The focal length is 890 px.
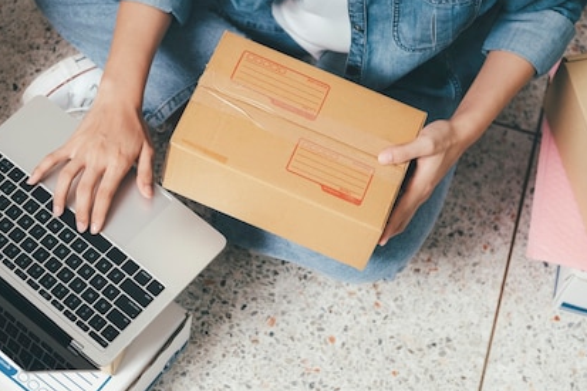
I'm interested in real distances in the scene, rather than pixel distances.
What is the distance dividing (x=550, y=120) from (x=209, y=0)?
498mm

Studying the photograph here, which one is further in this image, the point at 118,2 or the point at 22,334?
the point at 118,2

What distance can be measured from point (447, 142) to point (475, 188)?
402 millimetres

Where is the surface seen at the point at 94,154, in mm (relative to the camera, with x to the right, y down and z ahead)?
(-215, -45, 955)

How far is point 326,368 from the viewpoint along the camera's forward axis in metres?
1.22

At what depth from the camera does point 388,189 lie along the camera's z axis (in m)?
0.87

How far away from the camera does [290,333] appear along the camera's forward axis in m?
1.23

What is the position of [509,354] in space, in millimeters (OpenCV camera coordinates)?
(304, 224, 1259)

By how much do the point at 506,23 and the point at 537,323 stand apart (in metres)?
0.46

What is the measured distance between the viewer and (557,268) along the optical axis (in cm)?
131

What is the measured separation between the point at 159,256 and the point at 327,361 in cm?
35

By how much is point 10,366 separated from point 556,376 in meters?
0.73

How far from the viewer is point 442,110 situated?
117 cm

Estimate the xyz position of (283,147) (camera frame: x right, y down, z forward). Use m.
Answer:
(-0.01, -0.05, 0.87)

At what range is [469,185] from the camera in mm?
1372

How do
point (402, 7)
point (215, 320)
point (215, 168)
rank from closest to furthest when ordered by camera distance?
point (215, 168) < point (402, 7) < point (215, 320)

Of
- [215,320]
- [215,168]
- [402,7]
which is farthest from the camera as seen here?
[215,320]

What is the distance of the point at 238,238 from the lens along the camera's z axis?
1.22 meters

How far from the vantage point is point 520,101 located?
1446 mm

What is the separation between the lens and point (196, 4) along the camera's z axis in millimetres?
1170

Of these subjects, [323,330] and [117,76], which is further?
[323,330]

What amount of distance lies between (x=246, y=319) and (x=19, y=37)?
22.7 inches

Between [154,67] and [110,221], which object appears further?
[154,67]
